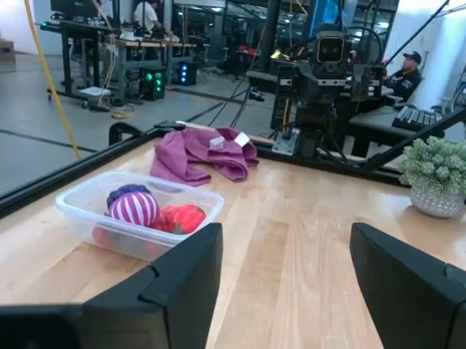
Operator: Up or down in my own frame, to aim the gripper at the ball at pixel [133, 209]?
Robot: Down.
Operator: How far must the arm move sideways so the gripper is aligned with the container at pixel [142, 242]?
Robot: Left: 136 millimeters.
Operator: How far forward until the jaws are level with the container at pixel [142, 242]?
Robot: 206 millimeters.
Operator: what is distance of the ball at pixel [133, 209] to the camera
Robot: 357 millimeters.
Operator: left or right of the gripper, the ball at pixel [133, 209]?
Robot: Left.
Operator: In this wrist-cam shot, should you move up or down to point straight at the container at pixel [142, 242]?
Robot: Down.
